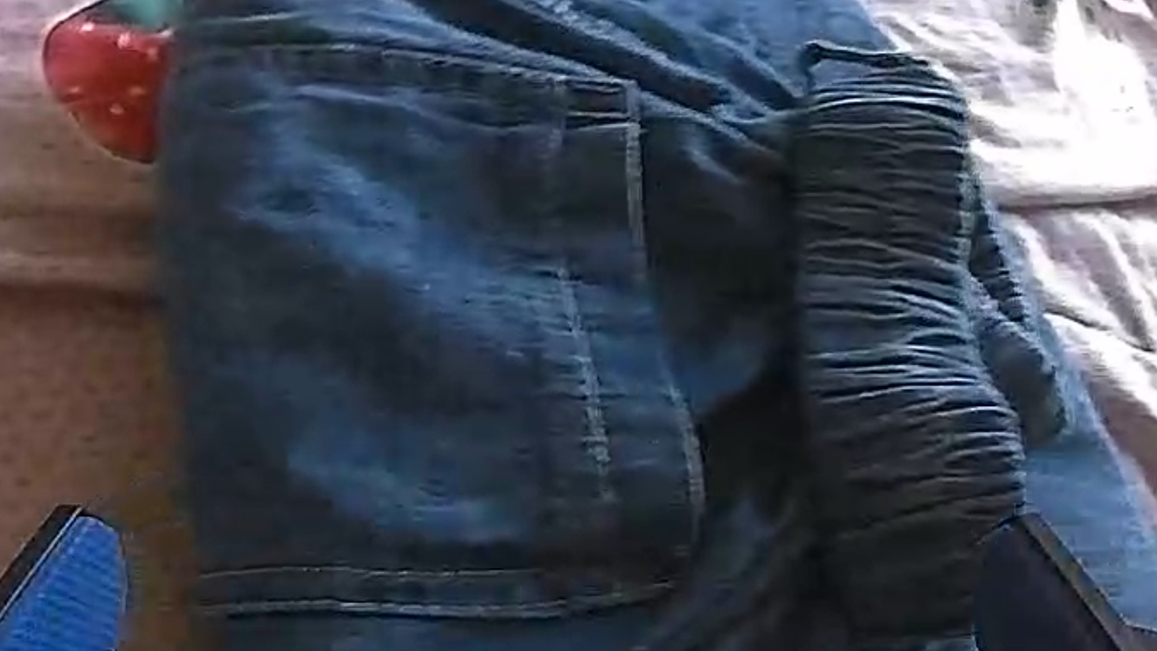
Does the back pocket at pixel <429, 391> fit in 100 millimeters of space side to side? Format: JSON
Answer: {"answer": true}
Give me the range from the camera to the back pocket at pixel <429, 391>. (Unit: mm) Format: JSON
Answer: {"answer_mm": 153}
